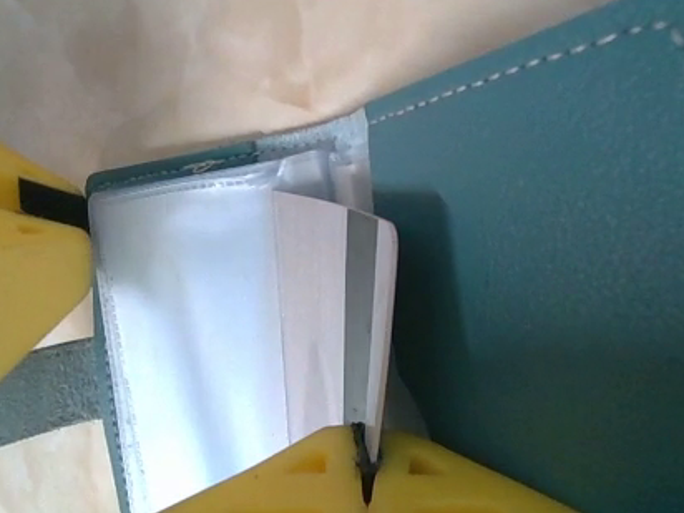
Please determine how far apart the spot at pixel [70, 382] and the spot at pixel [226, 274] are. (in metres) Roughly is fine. 0.06 m
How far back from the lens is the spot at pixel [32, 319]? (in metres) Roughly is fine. 0.14 m
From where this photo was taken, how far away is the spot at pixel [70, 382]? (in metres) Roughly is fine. 0.17 m
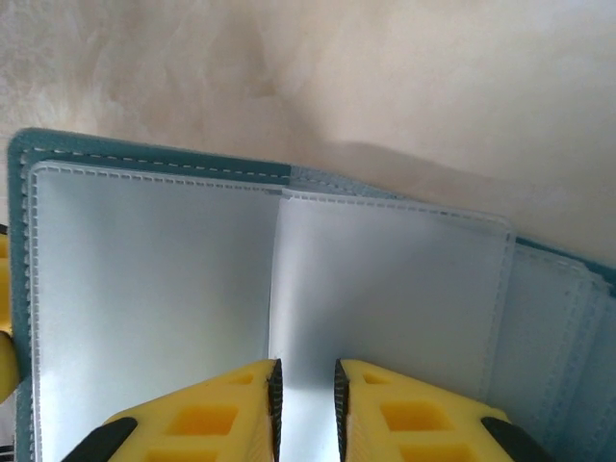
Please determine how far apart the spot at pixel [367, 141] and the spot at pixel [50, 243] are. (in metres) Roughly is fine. 0.08 m
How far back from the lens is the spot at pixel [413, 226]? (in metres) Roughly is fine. 0.08 m
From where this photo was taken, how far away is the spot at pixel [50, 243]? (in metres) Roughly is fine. 0.09 m
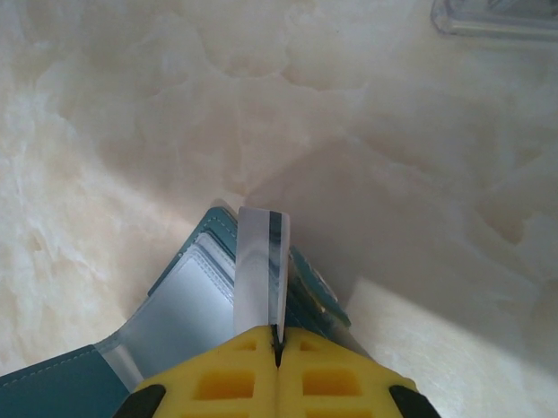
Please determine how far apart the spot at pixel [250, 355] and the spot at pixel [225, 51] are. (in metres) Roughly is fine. 0.11 m
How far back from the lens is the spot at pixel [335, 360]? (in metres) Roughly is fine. 0.07 m
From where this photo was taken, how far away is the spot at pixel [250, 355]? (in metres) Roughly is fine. 0.07 m
